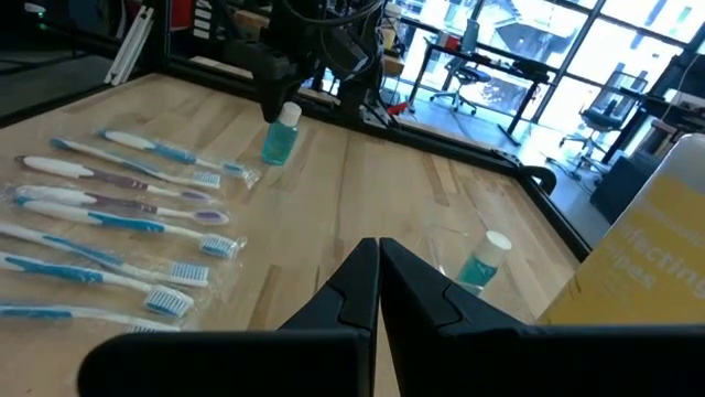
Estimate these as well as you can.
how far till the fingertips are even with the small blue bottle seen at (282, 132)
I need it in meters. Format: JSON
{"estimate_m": 0.346}
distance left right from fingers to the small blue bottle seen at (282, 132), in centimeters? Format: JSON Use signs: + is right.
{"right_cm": -9.5}
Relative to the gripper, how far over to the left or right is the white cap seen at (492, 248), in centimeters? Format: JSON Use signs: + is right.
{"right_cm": 9.9}
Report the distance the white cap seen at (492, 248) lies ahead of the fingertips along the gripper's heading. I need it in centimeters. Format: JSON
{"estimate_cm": 14.9}
